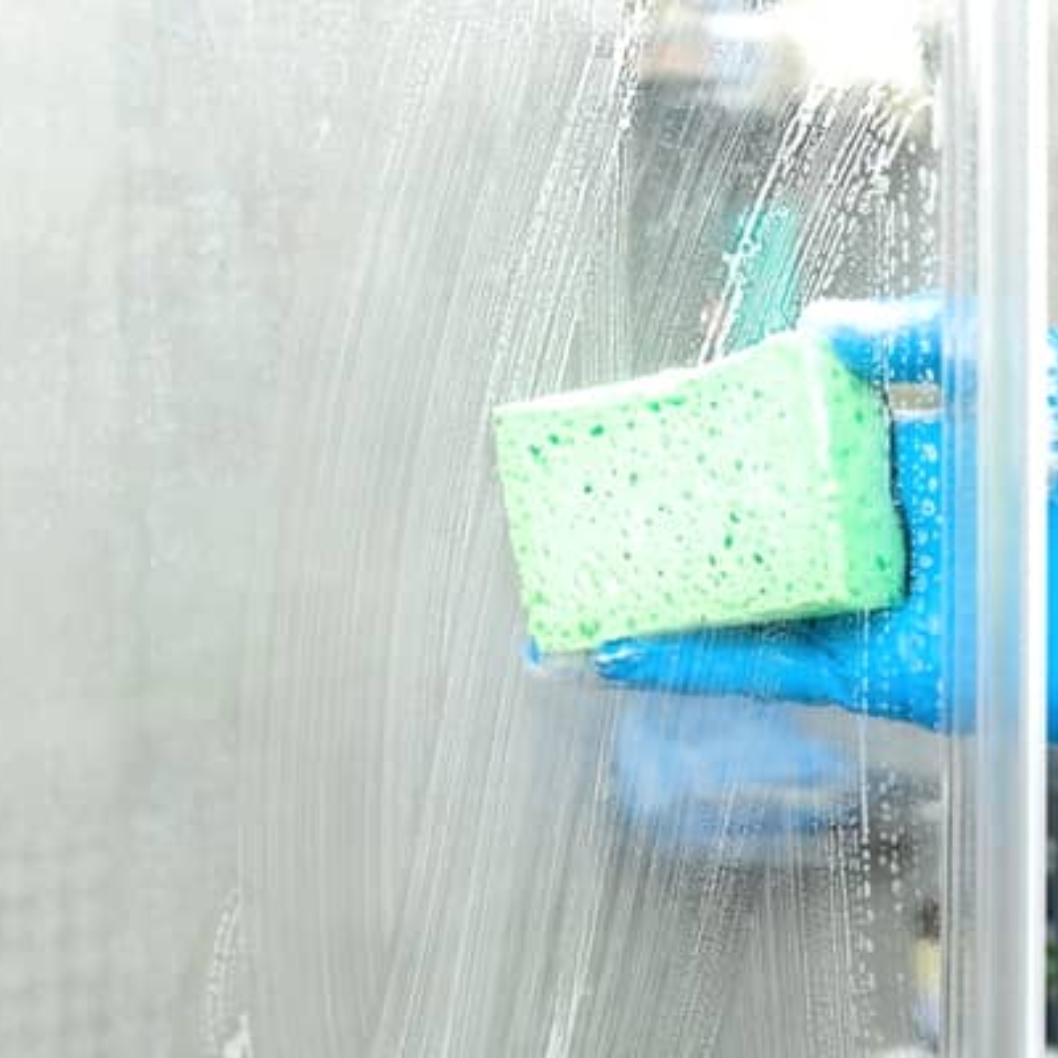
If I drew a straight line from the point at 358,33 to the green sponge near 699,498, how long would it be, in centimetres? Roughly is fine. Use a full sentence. The Euclidean distance from the point at 358,33 to the green sponge near 699,498 measures 13 centimetres.
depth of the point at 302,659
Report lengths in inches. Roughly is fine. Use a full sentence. Looking through the camera, the point at 302,659 is about 23 inches away.
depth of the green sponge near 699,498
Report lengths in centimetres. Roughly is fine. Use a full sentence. From the lens, the green sponge near 699,498 is about 56 centimetres away.
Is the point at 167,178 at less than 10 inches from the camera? No.
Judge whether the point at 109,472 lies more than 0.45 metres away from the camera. Yes.
